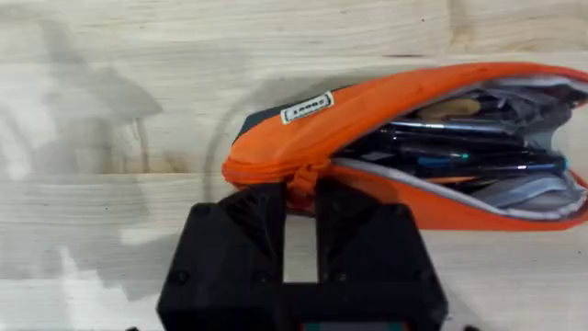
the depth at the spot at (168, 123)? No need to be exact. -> Looks like 27 cm.
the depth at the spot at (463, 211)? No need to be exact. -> Looks like 20 cm.
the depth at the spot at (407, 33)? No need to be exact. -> Looks like 26 cm.
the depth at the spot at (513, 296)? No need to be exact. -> Looks like 28 cm.
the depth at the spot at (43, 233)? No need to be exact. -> Looks like 28 cm.
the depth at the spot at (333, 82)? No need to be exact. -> Looks like 27 cm.
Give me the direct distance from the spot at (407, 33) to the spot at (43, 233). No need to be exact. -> That's roughly 34 cm.
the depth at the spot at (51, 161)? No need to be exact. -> Around 28 cm.
